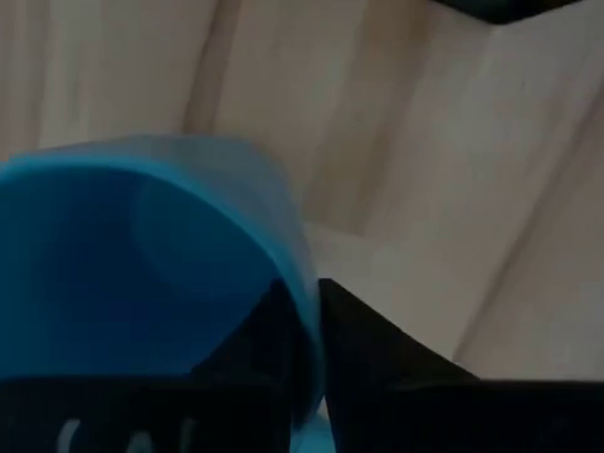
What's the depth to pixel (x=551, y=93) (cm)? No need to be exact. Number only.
15

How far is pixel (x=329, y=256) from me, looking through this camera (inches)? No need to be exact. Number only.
7

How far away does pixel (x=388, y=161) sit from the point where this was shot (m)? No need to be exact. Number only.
0.16

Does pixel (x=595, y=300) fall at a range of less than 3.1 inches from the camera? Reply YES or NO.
NO

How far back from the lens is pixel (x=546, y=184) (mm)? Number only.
165

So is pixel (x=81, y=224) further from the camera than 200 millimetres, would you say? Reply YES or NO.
NO

